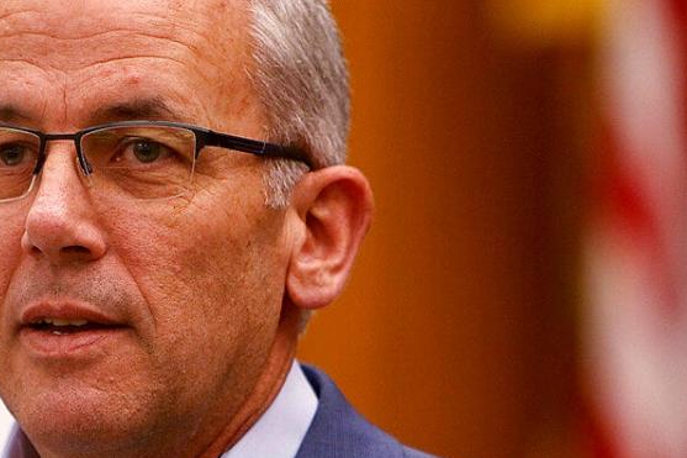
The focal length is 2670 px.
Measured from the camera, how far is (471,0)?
7.48 metres

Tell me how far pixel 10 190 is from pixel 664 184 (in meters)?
3.47

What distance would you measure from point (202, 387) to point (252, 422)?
285mm

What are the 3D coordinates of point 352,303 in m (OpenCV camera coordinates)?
(0.02, 0.21, 7.49)

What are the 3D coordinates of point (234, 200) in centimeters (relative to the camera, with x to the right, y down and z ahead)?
(-15, -4, 364)

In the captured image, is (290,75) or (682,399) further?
(682,399)

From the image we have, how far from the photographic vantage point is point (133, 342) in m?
3.48

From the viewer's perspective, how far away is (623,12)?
6994 millimetres

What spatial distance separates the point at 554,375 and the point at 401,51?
3.34 ft

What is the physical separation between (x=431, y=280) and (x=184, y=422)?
3981mm

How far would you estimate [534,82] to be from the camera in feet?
24.7

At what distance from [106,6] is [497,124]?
405cm

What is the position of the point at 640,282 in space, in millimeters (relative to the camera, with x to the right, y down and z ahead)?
(763, 136, 6898)

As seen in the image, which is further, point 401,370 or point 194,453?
point 401,370

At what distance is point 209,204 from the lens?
3.59 meters

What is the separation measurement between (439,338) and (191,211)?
403 cm

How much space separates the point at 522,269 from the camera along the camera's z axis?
25.0 ft

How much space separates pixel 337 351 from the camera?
7.45 metres

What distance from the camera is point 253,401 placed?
386 cm

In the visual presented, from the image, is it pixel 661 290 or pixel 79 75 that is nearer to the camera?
pixel 79 75

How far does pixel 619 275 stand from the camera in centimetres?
692
